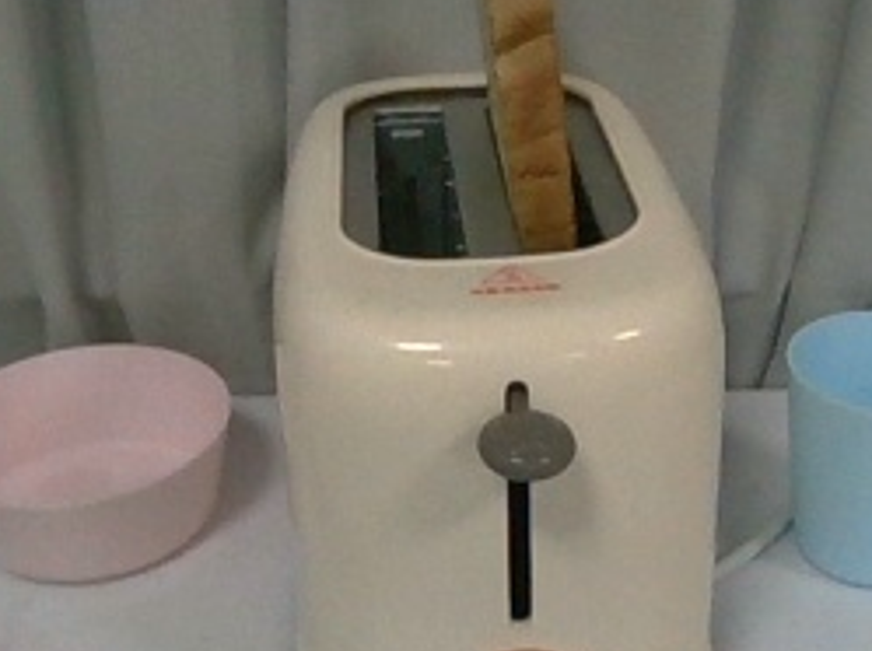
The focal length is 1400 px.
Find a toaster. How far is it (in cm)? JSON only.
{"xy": [499, 407], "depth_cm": 36.3}
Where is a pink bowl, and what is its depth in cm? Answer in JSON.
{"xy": [78, 460], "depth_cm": 58.4}
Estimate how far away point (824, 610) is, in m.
0.51
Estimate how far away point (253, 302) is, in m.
0.59
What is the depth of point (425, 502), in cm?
37.5
